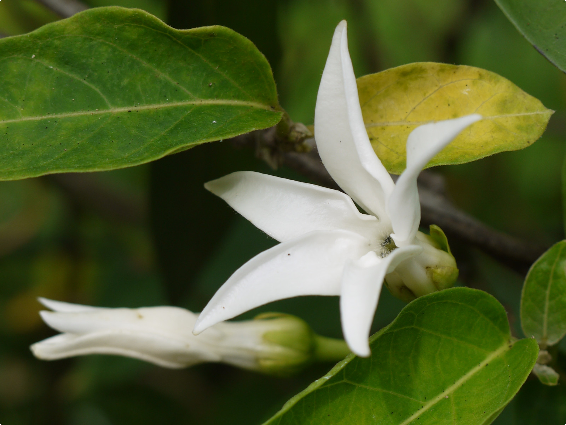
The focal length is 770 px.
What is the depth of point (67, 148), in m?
0.071
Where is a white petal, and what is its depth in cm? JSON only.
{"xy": [348, 133], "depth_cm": 6.9}
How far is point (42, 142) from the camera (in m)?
0.072
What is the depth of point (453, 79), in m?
0.079
